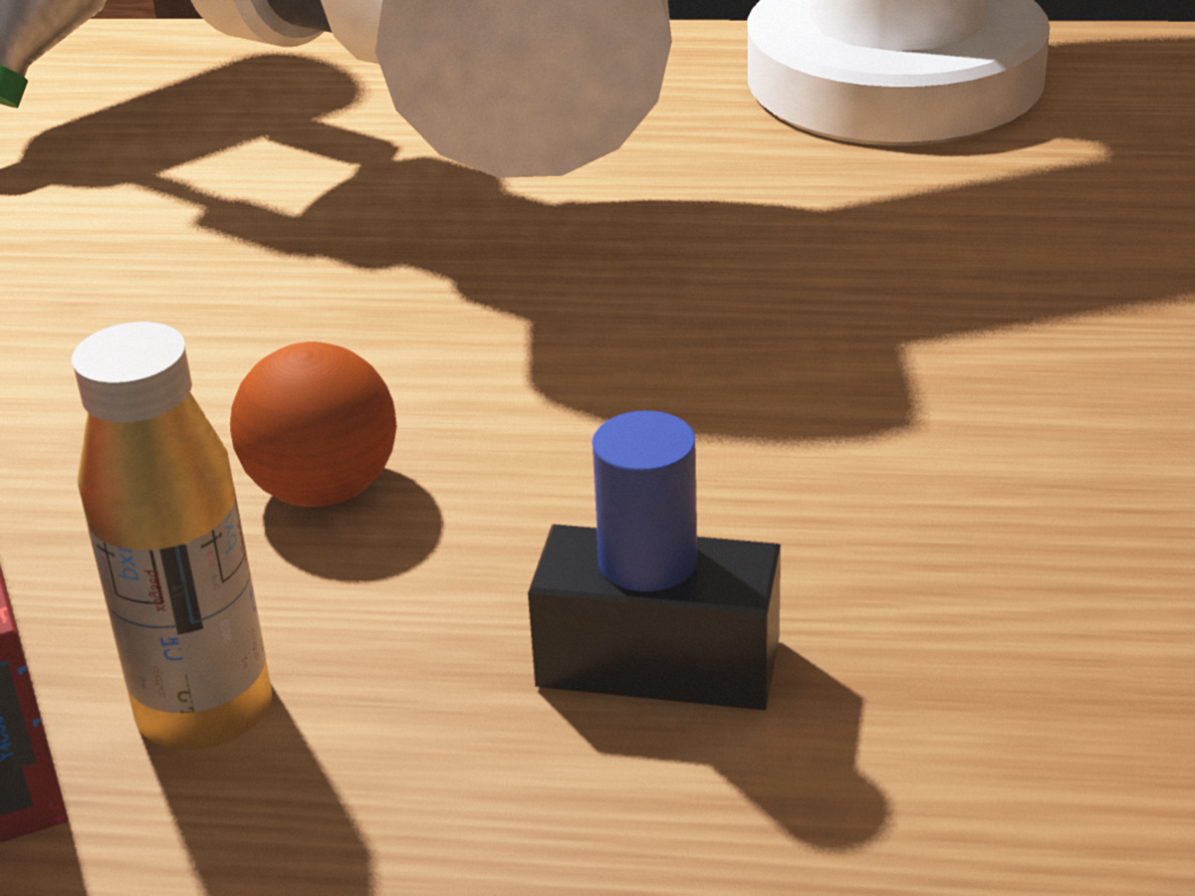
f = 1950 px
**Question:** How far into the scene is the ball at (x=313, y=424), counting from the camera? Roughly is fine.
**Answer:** 25 inches.

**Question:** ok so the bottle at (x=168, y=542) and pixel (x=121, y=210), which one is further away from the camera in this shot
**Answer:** Pixel (x=121, y=210).

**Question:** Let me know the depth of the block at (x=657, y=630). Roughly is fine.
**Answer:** 23 inches.

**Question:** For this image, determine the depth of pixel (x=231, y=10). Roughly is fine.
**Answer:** 31 inches.

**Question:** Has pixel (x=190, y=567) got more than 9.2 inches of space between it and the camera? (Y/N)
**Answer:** Y.

